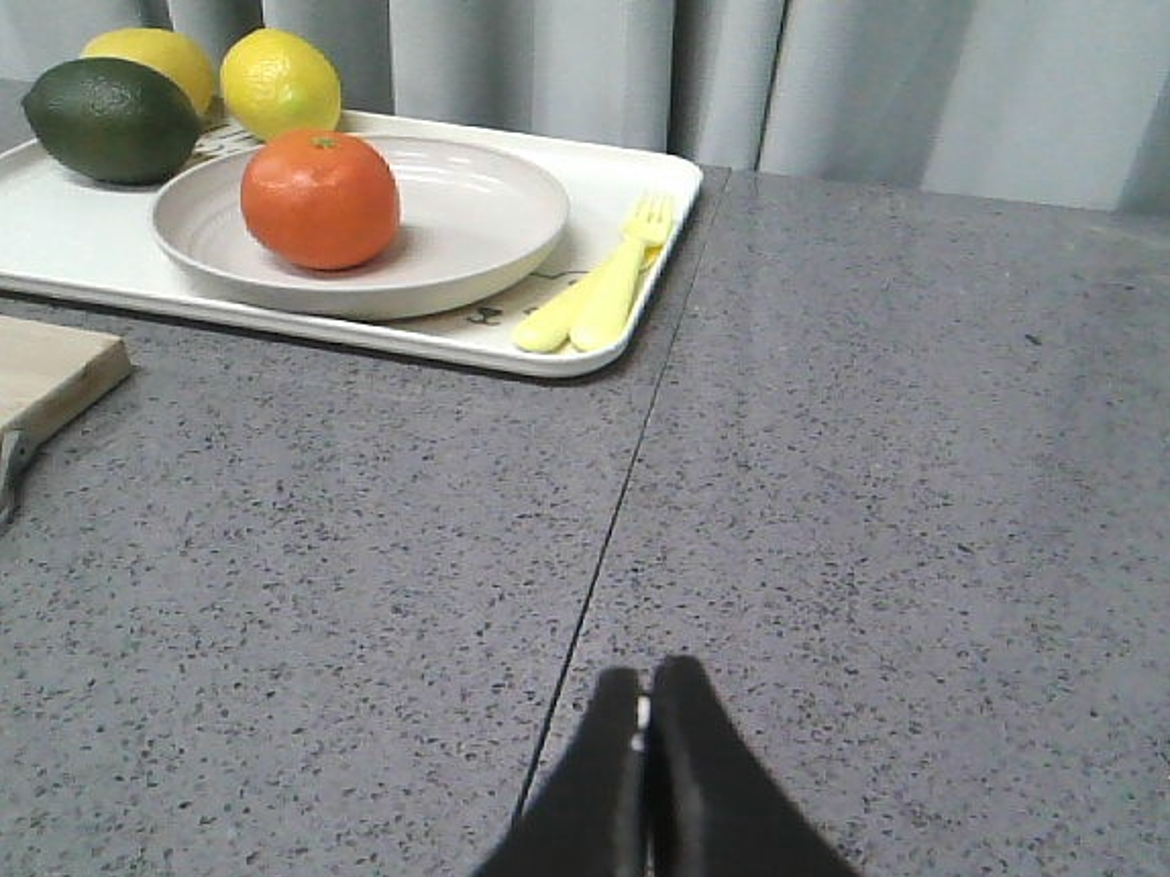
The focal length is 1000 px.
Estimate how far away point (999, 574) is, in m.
0.348
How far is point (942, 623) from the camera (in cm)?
32.6
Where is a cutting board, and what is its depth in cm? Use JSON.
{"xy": [54, 368], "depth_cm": 38.4}
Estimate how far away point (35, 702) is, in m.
0.280
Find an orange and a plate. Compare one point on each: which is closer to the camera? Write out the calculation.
Orange: pixel (321, 202), depth ≈ 45.4 cm
Plate: pixel (484, 215), depth ≈ 55.8 cm
Compare the depths: 45.4 < 55.8
Answer: orange
